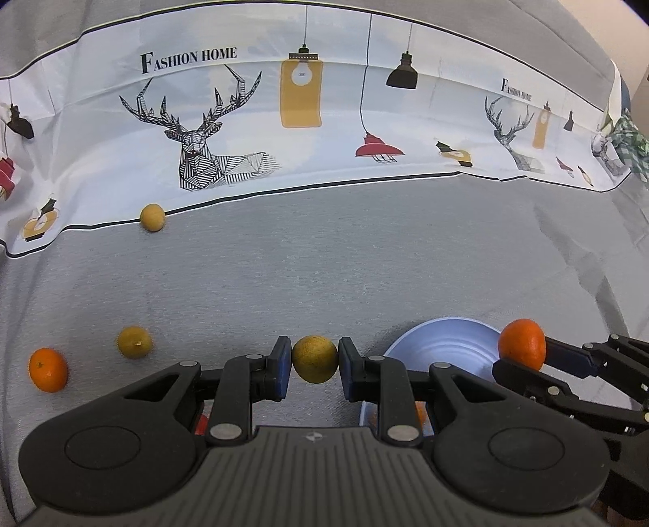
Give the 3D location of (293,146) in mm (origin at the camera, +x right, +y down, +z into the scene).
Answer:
(-33, -167, 379)

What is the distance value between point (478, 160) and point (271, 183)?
362 mm

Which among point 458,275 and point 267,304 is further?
point 458,275

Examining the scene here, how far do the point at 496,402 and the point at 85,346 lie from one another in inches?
11.39

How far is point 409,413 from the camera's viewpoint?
0.222 feet

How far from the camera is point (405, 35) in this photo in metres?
0.341

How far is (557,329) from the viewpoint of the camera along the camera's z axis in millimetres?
300

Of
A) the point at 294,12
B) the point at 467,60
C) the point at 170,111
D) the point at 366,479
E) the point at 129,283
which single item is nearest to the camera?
the point at 366,479

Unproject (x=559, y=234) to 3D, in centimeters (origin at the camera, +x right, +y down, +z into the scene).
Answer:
(40.2, -6.2, 38.0)

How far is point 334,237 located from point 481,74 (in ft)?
1.469

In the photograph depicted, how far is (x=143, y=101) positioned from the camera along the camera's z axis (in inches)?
11.91

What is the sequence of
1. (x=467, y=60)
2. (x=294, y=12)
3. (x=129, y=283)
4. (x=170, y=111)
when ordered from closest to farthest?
(x=129, y=283)
(x=294, y=12)
(x=170, y=111)
(x=467, y=60)

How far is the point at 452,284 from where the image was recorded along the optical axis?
0.307m

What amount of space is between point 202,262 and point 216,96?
0.795ft

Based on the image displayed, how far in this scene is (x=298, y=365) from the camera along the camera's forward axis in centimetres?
13.8

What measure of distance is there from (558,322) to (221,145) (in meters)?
0.511

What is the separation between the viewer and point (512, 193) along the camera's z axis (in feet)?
1.402

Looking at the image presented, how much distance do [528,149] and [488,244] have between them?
43.6 cm

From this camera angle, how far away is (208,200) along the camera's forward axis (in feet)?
1.020

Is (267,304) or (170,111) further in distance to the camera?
(170,111)

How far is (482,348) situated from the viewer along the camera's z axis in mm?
260

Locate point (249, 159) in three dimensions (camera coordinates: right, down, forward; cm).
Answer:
(-8.6, -14.3, 35.8)

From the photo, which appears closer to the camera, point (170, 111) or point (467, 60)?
point (170, 111)
